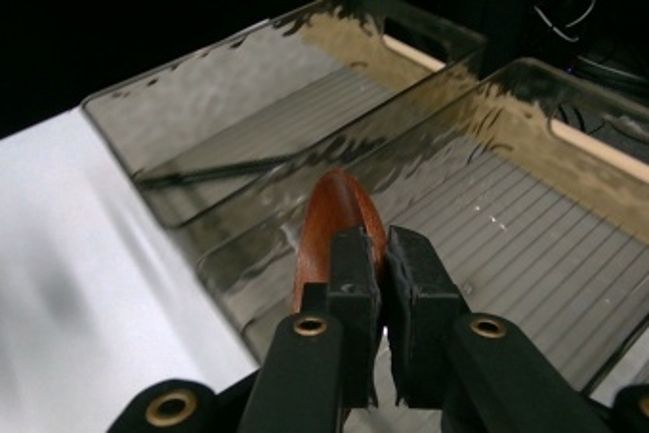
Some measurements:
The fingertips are fifteen centimetres off the table.
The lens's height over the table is twenty-four centimetres.
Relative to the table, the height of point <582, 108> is five centimetres.
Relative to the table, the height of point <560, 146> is two centimetres.
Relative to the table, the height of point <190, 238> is seven centimetres.
